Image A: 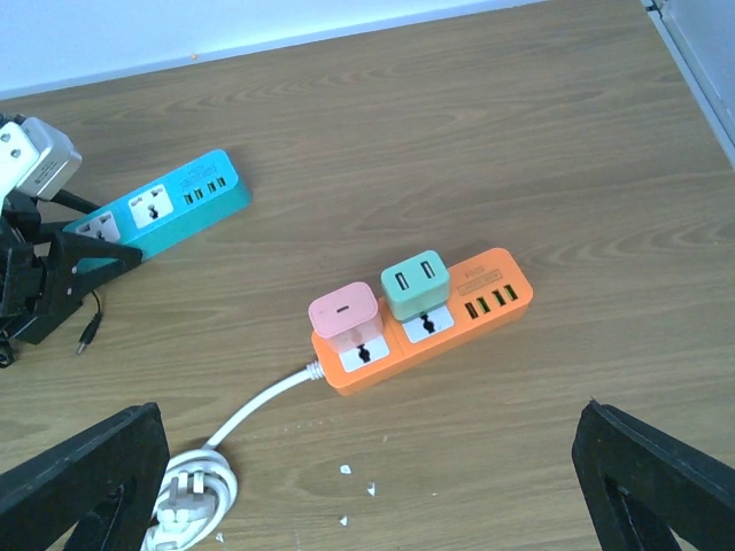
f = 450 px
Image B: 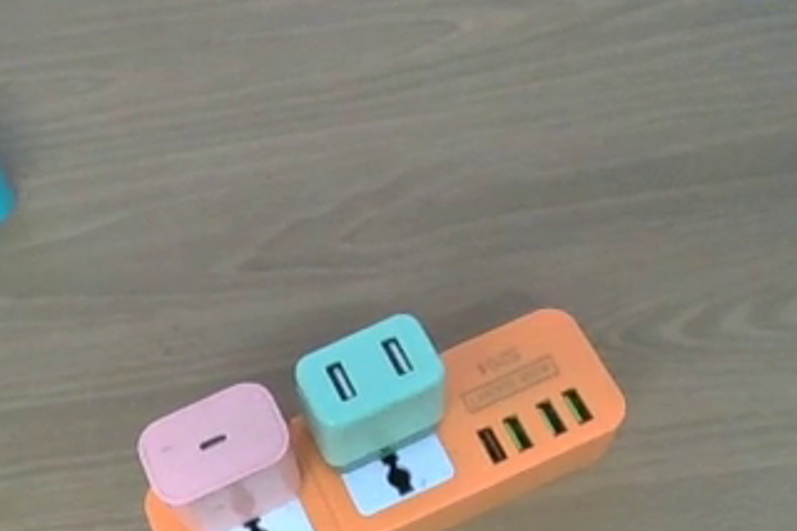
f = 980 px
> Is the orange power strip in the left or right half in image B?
Right.
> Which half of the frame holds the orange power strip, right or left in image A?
Right.
